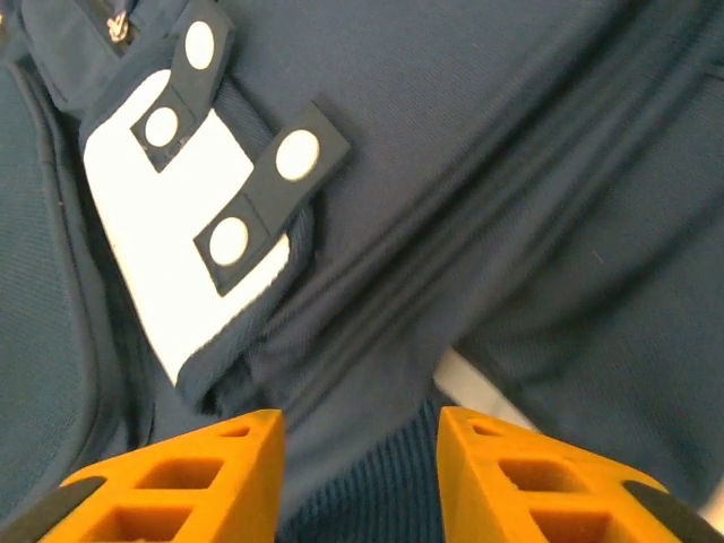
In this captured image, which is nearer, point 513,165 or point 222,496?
point 222,496

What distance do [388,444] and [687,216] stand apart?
8.9 cm

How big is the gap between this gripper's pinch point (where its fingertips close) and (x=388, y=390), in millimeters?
22

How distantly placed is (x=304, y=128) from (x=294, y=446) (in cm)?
8.7

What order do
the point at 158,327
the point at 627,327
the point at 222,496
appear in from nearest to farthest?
the point at 222,496 < the point at 627,327 < the point at 158,327

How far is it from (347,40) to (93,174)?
111mm

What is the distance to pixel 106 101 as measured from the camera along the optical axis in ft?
0.572

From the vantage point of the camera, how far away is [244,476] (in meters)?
0.066

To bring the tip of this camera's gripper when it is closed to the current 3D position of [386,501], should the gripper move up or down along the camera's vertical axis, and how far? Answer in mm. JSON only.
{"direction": "down", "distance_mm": 25}

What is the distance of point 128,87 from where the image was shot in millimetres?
170

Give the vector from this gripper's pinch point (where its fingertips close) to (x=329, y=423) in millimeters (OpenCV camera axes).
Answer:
(-8, 7, 23)

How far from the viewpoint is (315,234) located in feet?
0.422

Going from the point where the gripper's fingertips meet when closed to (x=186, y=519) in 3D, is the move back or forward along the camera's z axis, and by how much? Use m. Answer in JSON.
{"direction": "back", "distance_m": 0.035}

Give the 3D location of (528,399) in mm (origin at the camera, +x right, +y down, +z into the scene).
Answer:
(41, 32, 108)

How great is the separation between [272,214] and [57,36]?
16.5 centimetres

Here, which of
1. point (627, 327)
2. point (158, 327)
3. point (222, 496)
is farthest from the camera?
point (158, 327)

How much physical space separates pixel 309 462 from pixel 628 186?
0.346 feet

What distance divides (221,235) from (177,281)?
0.069 feet

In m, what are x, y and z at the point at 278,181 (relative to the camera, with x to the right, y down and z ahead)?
(-0.023, -0.025, 0.129)

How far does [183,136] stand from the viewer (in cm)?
15.5

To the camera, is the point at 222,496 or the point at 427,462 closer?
the point at 222,496

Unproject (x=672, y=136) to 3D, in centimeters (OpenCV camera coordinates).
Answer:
(7.3, -3.1, 10.3)

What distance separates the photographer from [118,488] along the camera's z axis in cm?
6.2

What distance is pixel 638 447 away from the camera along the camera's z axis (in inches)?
3.77

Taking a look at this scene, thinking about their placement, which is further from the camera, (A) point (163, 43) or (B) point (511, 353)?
(A) point (163, 43)

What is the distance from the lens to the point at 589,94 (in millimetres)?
105

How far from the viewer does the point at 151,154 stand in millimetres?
161
